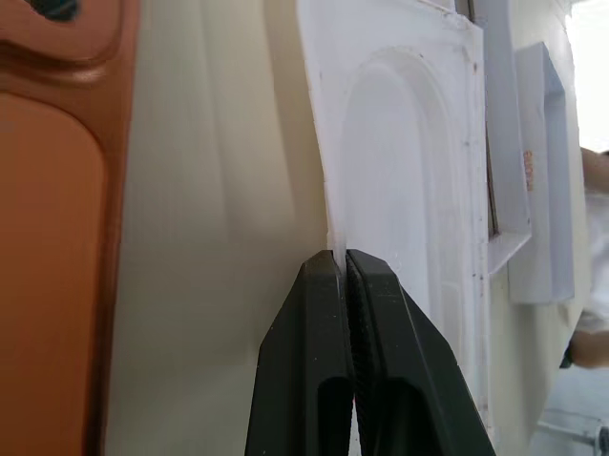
- Find the real distance, not the image one, between the spot at pixel (x=221, y=158) and the spot at pixel (x=239, y=191). [inches]
- My estimate is 0.3 inches.
- Looking at this photo, what's the depth of the spot at pixel (x=161, y=43)? [inches]
- Its depth is about 3.0 inches.
- Estimate depth: the spot at pixel (x=375, y=49). [inches]
- Estimated at 4.6 inches.
- Which is nearest the camera out of the spot at pixel (x=221, y=158) and the spot at pixel (x=51, y=59)?
- The spot at pixel (x=51, y=59) is in front.
